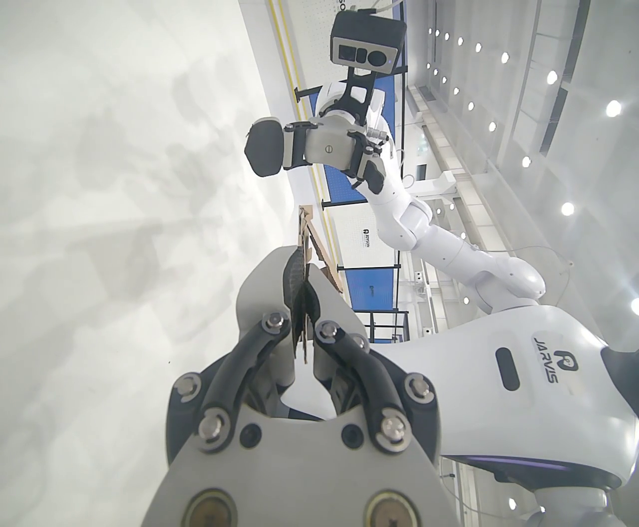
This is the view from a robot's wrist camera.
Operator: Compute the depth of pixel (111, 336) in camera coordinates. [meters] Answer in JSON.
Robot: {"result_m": 0.218}
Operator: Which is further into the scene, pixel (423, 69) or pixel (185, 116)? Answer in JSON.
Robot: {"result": "pixel (423, 69)"}
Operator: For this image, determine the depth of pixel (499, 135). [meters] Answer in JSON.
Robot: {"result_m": 4.473}
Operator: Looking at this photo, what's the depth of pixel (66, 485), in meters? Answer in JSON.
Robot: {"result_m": 0.164}
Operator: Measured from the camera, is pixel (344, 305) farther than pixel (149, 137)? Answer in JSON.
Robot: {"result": false}
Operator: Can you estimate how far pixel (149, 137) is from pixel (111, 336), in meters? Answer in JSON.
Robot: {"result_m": 0.216}
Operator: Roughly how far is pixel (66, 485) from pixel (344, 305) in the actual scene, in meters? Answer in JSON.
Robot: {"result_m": 0.271}
